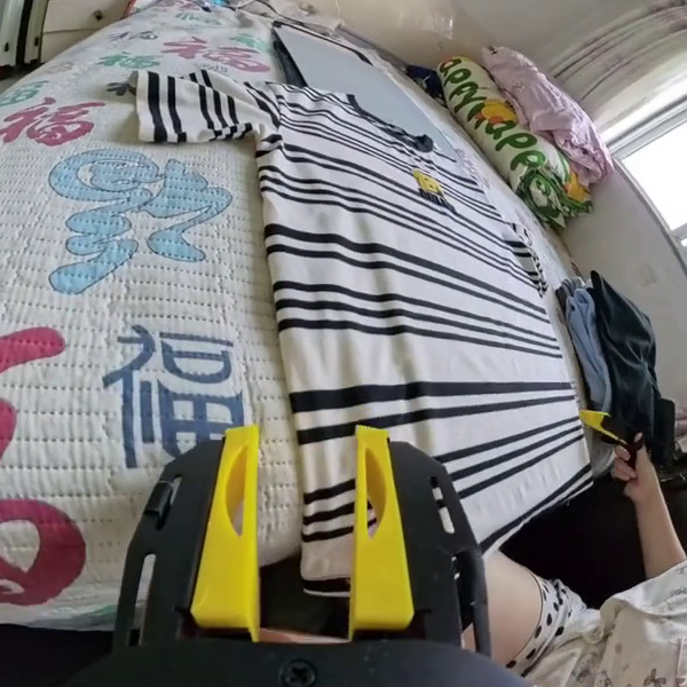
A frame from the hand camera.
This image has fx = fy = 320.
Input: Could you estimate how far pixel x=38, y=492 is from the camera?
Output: 108 millimetres.
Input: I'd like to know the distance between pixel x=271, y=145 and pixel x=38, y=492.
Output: 403 millimetres.
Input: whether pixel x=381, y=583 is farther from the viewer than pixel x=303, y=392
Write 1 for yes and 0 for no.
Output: 0
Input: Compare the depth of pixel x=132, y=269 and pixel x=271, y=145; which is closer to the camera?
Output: Pixel x=132, y=269.
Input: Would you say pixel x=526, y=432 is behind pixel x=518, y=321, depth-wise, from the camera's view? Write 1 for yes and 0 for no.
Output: 0
